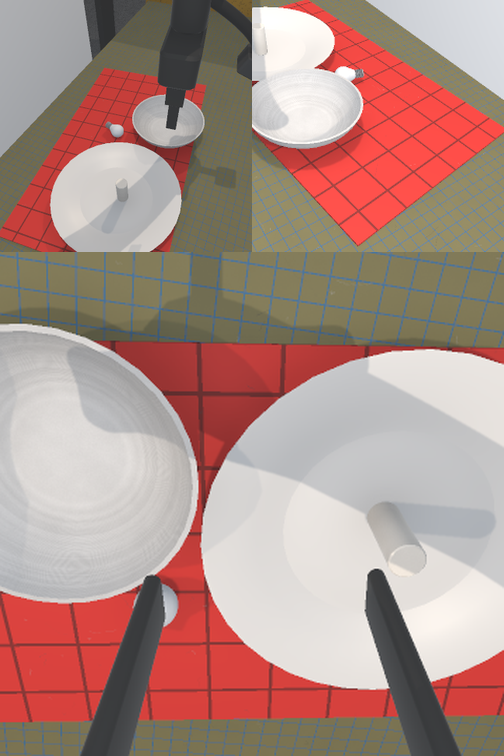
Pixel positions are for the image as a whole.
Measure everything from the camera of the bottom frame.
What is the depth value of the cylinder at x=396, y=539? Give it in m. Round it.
0.25 m.
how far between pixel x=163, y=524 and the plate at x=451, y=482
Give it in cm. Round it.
17 cm.
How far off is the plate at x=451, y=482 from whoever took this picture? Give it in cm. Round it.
28 cm.
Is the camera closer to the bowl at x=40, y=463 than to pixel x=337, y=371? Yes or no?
No.
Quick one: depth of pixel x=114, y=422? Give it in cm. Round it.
26 cm.
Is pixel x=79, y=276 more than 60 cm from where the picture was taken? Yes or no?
No.
